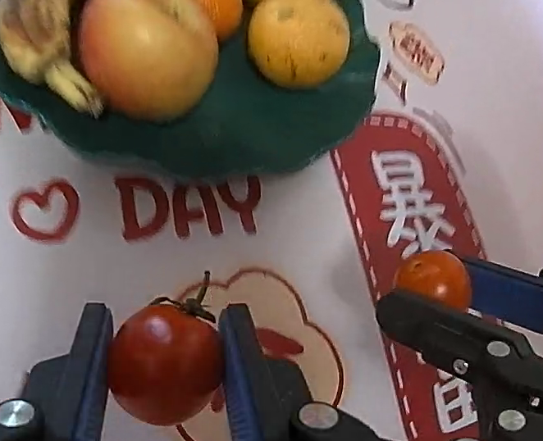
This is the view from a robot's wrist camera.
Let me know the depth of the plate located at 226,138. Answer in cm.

Somewhere near 23.6 cm.

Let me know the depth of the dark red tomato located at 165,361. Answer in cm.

Somewhere near 10.4 cm.

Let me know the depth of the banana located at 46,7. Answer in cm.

Somewhere near 19.4 cm.

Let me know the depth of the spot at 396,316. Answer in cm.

Somewhere near 15.8 cm.

